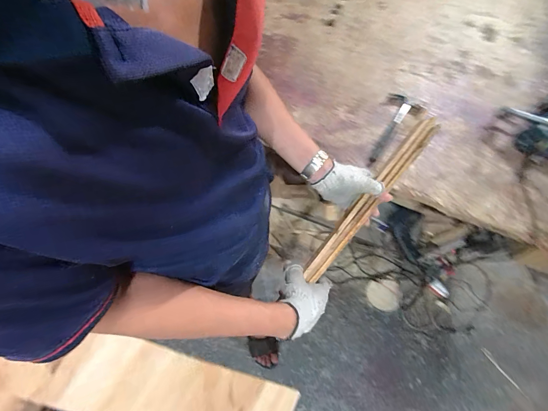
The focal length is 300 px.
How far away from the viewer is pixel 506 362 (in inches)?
48.25

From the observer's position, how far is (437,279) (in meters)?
1.342

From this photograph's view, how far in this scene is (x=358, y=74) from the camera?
85.8 cm

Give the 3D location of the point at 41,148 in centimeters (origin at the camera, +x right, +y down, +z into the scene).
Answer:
(-10.8, -2.6, 14.1)

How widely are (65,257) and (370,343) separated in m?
1.333

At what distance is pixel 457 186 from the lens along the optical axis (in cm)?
73.4

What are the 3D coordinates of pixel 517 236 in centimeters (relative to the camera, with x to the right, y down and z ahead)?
(56.0, 7.0, 69.7)

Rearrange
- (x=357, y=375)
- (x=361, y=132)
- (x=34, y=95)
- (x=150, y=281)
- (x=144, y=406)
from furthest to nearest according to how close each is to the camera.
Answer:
(x=357, y=375) > (x=361, y=132) > (x=144, y=406) > (x=150, y=281) > (x=34, y=95)

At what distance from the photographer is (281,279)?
137.1 centimetres

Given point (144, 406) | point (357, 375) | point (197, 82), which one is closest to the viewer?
point (197, 82)

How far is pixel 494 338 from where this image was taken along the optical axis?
1.261 metres

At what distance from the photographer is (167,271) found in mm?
385

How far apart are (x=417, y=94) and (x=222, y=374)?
0.832 m

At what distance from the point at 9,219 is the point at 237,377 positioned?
502 mm

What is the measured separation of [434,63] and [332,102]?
338 mm

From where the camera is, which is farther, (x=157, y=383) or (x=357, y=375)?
(x=357, y=375)

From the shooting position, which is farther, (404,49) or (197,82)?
(404,49)

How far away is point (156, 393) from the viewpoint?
0.418 m

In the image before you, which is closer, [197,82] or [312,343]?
[197,82]

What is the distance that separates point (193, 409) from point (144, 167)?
0.438 m

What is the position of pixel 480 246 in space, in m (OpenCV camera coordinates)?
(0.578, 0.116, 0.848)

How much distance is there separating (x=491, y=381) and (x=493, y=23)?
1303 millimetres

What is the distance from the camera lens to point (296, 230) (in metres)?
1.446
